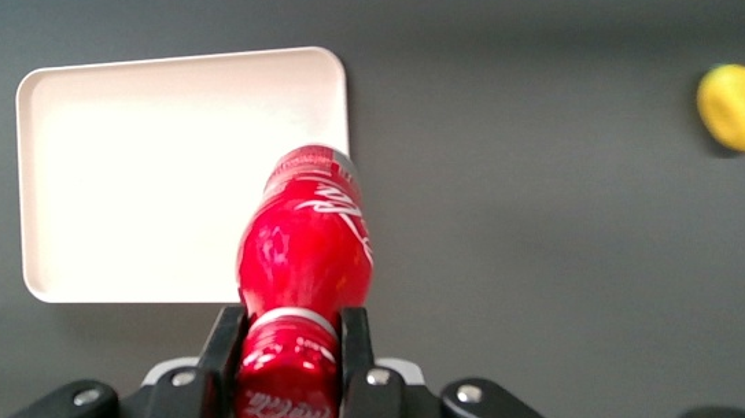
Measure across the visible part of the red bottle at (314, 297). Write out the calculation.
True size ~ 3.8 cm
Edge pixels: (240, 296), (364, 298)
Apparent size = sqrt((364 - 240)**2 + (298 - 296)**2) = 124 px
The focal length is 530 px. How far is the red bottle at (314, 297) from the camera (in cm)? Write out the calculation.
Depth = focal length * true size / apparent size = 530 * 3.8 / 124 = 16.2 cm
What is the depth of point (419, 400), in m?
0.10
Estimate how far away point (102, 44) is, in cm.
58.5
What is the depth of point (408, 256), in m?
0.54
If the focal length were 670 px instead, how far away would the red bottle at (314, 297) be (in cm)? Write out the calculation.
Depth = focal length * true size / apparent size = 670 * 3.8 / 124 = 20.5 cm
